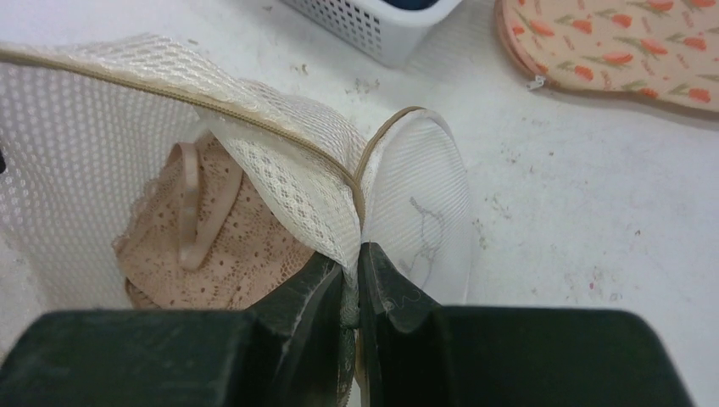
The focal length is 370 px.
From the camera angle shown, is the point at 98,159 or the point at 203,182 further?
the point at 203,182

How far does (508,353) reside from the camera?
0.031 meters

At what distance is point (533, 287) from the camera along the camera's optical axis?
320 millimetres

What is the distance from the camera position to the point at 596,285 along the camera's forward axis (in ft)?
1.057

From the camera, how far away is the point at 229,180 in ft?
0.644

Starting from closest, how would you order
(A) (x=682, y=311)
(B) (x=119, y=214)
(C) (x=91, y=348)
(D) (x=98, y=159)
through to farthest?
(C) (x=91, y=348) < (D) (x=98, y=159) < (B) (x=119, y=214) < (A) (x=682, y=311)

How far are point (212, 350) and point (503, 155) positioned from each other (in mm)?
373

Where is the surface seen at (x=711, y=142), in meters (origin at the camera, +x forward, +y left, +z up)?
(0.379, -0.370, 0.064)

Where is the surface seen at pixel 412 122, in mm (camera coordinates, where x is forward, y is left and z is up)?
(212, -32, 46)

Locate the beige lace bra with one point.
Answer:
(222, 246)

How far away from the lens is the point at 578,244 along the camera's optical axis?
335 mm

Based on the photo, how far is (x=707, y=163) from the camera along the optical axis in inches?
14.55

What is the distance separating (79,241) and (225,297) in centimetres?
8.0

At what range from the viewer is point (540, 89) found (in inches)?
15.50

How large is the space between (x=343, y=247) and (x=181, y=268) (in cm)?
12.2

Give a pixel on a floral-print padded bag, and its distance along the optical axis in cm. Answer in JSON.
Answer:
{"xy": [610, 47], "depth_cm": 38.8}

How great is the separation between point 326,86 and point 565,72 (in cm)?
24.2

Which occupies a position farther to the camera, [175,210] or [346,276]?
[175,210]

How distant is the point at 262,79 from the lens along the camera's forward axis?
38.4cm
